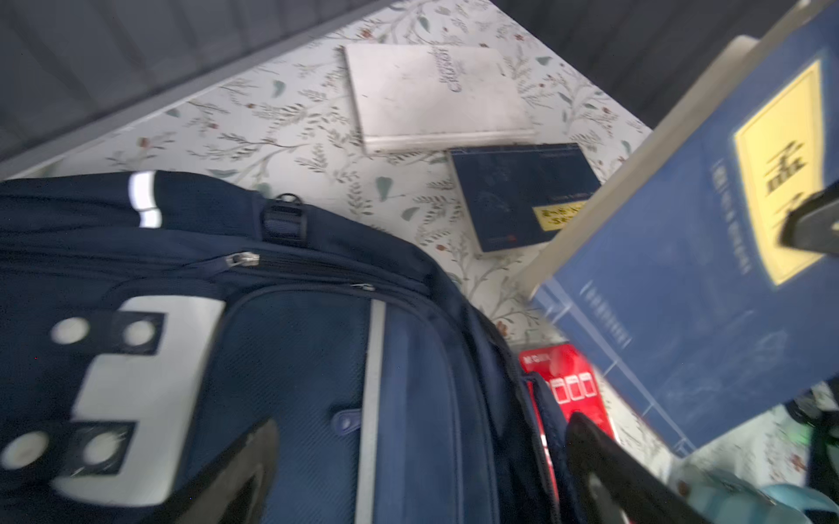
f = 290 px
Which direction in the picture, right or left, would the navy booklet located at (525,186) travel if it were pushed directly toward the gripper? left
Which of the navy booklet or the white book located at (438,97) sits with a smaller gap to the image's upper border? the white book
Turn the image a quarter turn counterclockwise. Which of the navy booklet or the white book would then be further right? the navy booklet
Answer true or false: in the wrist camera view, the gripper is to the right of the navy booklet. false
